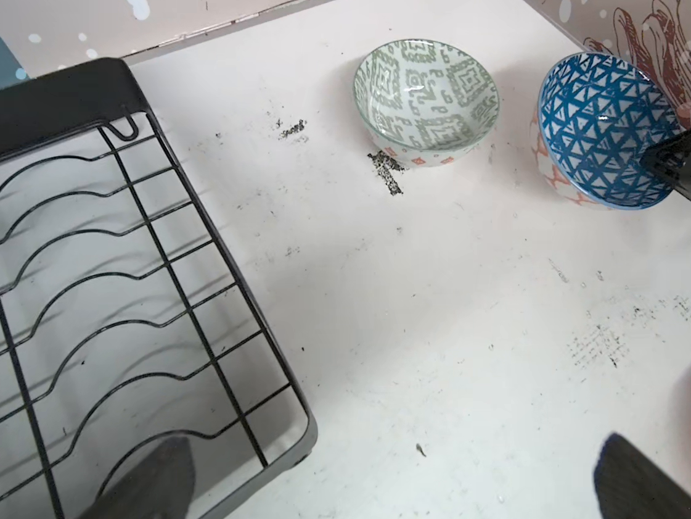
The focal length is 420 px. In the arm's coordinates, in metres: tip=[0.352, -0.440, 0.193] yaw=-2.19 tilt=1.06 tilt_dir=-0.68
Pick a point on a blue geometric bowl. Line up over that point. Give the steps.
Blue geometric bowl: pixel (605, 113)
Spot straight below the gripper: (354, 494)
Gap right in the picture ≈ 0.196 m
Gap up in the picture ≈ 0.248 m
Picture right, in the arm's axes = (cos(yaw), sin(yaw)) = (cos(-2.19), sin(-2.19)) = (-0.580, -0.814)
Picture up, in the arm's axes = (-sin(yaw), cos(yaw)) = (0.814, -0.580)
Move = gap right · picture right + gap up · picture up = 0.196 · (-0.580, -0.814) + 0.248 · (0.814, -0.580) = (0.088, -0.303) m
New position = tip + move = (0.352, -0.440) + (0.088, -0.303) = (0.440, -0.743) m
Length of the move = √(0.088² + (-0.303)²) = 0.316 m
Lined up before the move (within 0.02 m)? 0.316 ≥ 0.02, so no
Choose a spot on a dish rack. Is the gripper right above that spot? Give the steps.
Dish rack: pixel (75, 337)
Spot straight below the gripper: (354, 494)
Gap right in the picture ≈ -0.180 m
Gap up in the picture ≈ 0.080 m
Picture right, in the arm's axes = (cos(yaw), sin(yaw)) = (cos(-2.19), sin(-2.19)) = (-0.580, -0.814)
Picture up, in the arm's axes = (-sin(yaw), cos(yaw)) = (0.814, -0.580)
Move = gap right · picture right + gap up · picture up = -0.180 · (-0.580, -0.814) + 0.080 · (0.814, -0.580) = (0.170, 0.100) m
New position = tip + move = (0.352, -0.440) + (0.170, 0.100) = (0.522, -0.340) m
Length of the move = √(0.170² + 0.100²) = 0.197 m
Lined up (within 0.02 m)? 0.197 ≥ 0.02, so no
